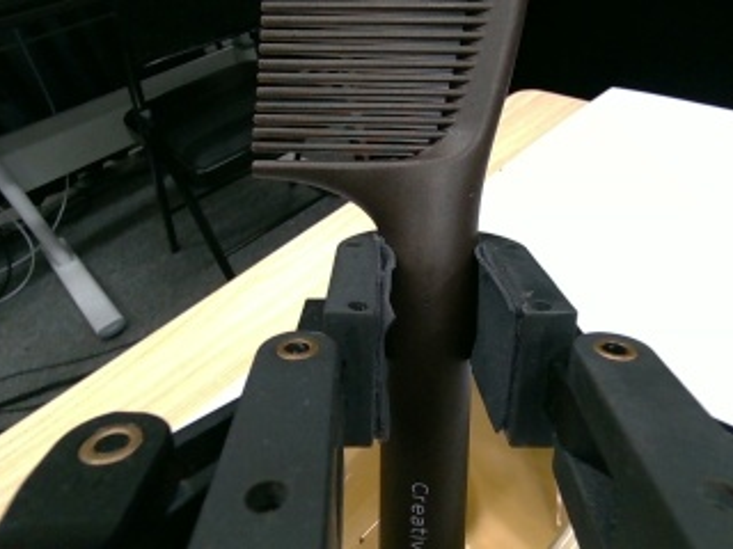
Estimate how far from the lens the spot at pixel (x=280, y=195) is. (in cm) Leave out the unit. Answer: 159.2
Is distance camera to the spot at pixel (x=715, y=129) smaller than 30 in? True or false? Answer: True.
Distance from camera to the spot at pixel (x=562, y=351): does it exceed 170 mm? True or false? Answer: False.
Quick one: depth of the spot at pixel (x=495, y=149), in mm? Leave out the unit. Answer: 455
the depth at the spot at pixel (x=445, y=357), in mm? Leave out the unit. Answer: 100
